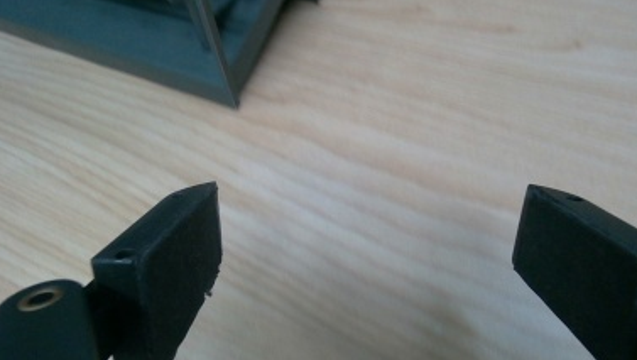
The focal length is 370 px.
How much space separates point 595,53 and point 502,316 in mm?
146

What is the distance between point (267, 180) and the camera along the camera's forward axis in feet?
0.499

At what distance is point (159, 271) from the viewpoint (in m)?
0.066

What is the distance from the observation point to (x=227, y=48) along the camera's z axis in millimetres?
166

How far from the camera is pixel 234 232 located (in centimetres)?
14.1

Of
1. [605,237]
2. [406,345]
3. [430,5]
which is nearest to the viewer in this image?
[605,237]

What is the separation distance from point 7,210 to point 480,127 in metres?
0.203

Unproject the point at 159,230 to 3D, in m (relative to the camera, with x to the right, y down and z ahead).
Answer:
(-0.030, 0.010, 0.069)

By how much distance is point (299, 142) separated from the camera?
0.161 m

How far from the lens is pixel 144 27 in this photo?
18.5cm

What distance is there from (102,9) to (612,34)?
0.865 ft

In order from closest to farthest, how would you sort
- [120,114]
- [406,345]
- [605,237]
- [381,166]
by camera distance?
[605,237]
[406,345]
[381,166]
[120,114]

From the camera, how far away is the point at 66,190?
0.157 meters

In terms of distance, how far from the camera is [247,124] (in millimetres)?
170

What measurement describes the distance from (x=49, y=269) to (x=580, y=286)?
16.8cm

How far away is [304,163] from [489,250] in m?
0.079

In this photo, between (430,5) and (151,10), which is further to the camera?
(430,5)

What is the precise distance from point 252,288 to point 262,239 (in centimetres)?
1.9

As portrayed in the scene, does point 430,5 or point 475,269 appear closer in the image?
point 475,269

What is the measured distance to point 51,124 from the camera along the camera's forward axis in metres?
0.179

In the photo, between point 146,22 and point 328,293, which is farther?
point 146,22

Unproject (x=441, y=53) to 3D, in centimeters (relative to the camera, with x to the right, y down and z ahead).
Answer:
(6.3, -6.4, 18.6)

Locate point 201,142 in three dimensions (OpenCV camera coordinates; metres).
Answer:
(-0.052, -0.016, 0.166)
